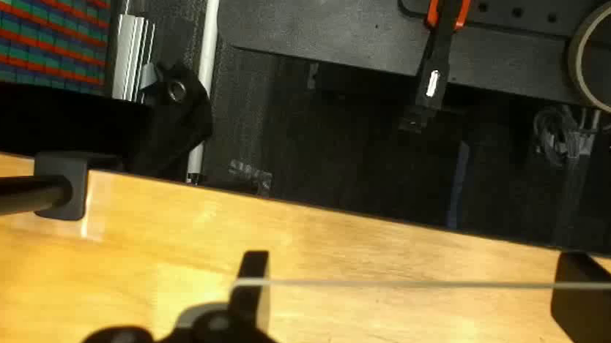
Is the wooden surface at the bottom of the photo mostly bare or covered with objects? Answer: The wooden surface is mostly bare.
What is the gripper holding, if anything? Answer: Nothing
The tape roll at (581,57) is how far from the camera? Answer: The distance from the camera to the tape roll at (581,57) is 504 mm.
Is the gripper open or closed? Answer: The gripper is open, with its two black fingers spread wide apart.
